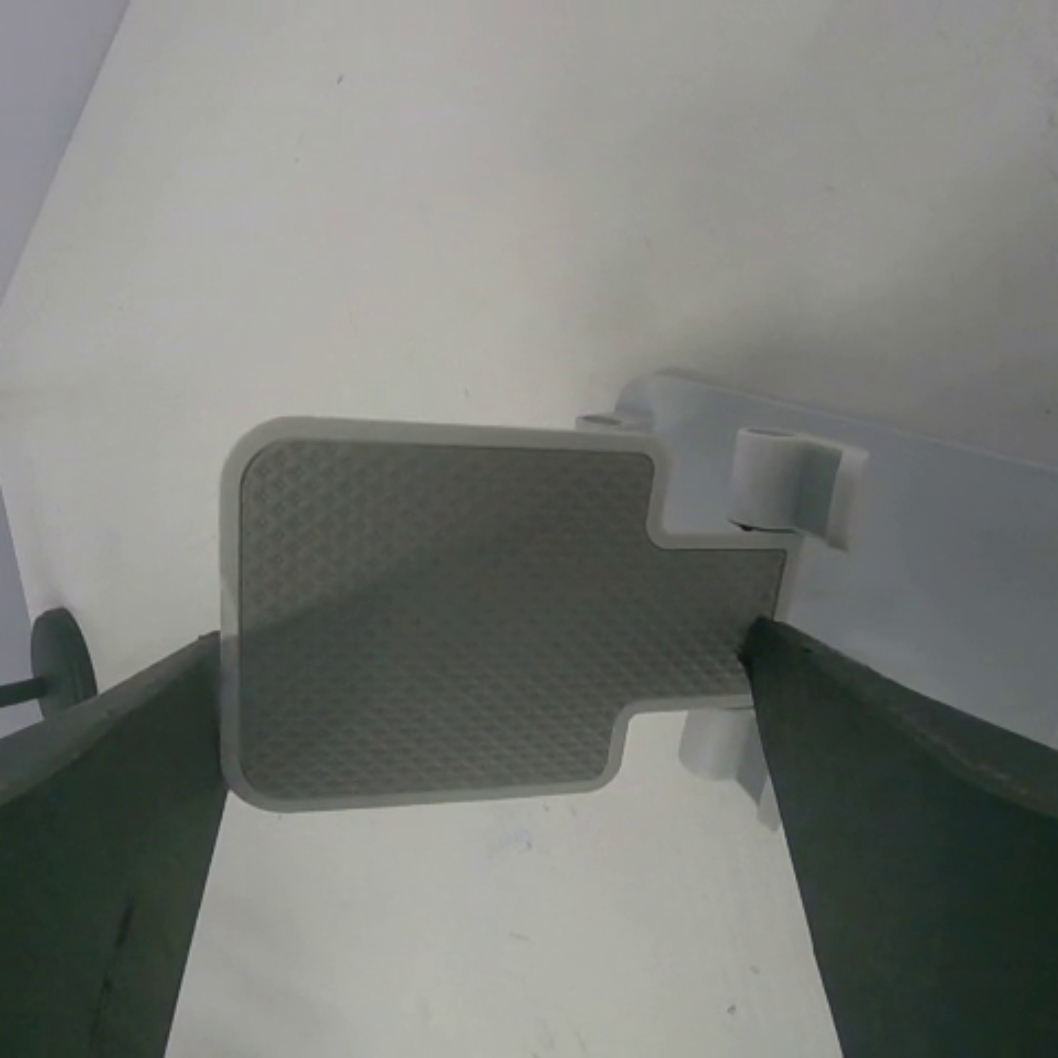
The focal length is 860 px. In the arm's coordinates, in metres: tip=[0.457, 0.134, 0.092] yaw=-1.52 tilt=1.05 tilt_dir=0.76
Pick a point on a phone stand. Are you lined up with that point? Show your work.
Phone stand: pixel (428, 618)
Going straight down, the gripper lands at: (499, 642)
Offset right in the picture ≈ 0.002 m
Offset up in the picture ≈ 0.009 m
Picture right, in the arm's axes = (cos(yaw), sin(yaw)) = (cos(-1.52), sin(-1.52)) = (0.051, -0.999)
Picture up, in the arm's axes = (-sin(yaw), cos(yaw)) = (0.999, 0.051)
Move = offset right × picture right + offset up × picture up = 0.002 × (0.051, -0.999) + 0.009 × (0.999, 0.051) = (0.009, -0.002) m
Goal = tip + move = (0.457, 0.134) + (0.009, -0.002) = (0.466, 0.132) m
Length of the move = √(0.009² + (-0.002)²) = 0.009 m
Lined up (within 0.02 m)? 0.009 < 0.02, so yes
